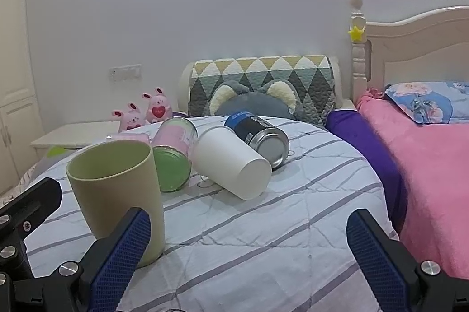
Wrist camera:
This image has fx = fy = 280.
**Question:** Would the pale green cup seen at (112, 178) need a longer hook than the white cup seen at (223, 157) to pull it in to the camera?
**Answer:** no

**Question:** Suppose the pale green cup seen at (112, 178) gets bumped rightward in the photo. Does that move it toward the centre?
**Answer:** yes

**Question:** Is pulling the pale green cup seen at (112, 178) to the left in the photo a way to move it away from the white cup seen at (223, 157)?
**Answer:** yes

